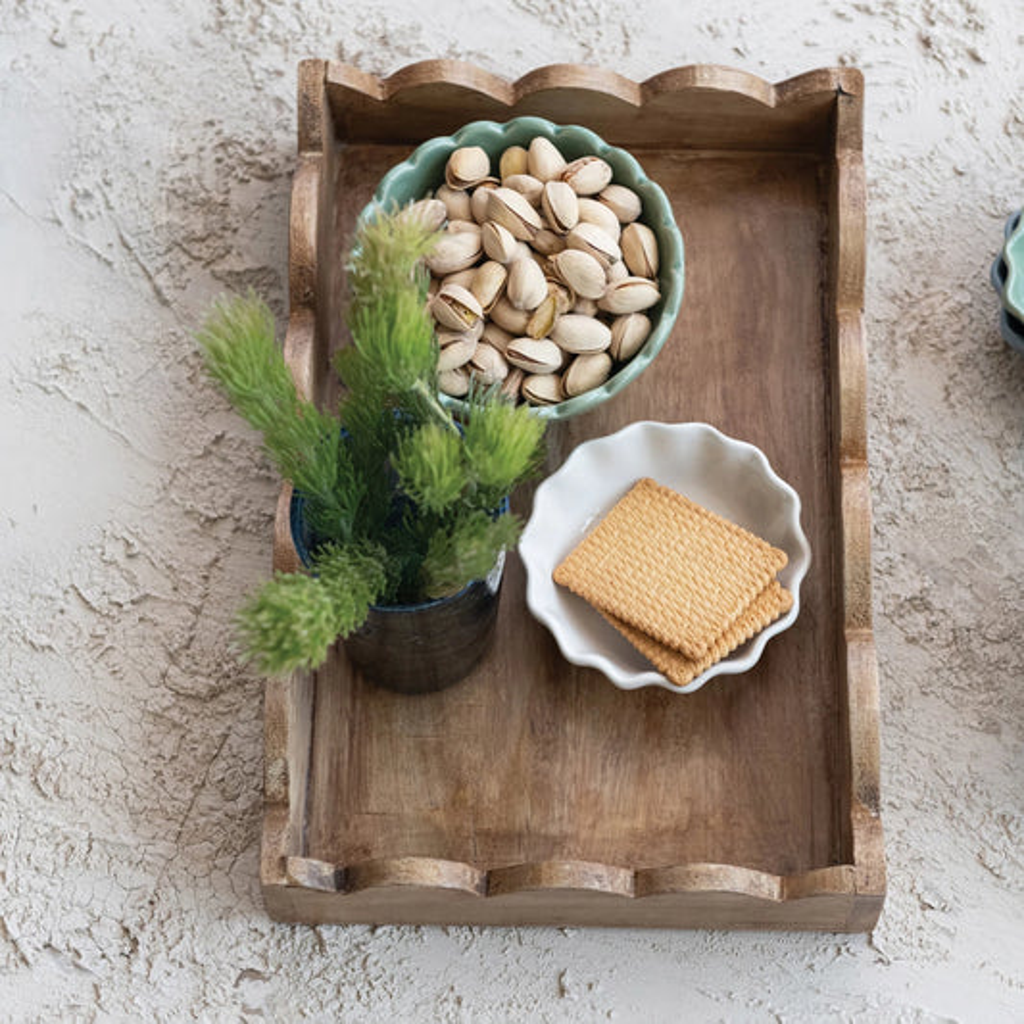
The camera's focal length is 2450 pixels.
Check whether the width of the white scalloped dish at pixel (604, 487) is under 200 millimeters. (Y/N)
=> Y
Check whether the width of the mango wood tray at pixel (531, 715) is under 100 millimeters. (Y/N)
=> N
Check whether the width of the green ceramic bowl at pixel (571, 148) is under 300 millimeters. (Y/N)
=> Y
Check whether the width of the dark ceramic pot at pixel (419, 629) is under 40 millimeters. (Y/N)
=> N
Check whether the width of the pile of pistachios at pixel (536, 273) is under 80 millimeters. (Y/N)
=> N
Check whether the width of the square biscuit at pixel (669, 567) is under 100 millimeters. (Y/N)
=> Y
